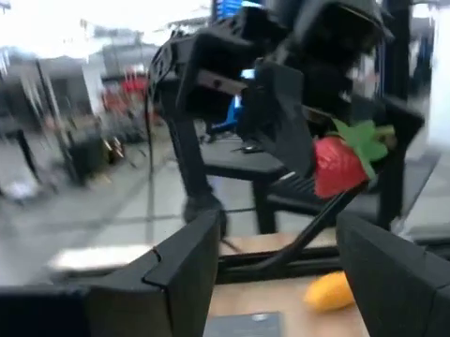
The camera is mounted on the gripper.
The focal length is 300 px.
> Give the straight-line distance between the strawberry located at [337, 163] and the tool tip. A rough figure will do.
3 inches away.
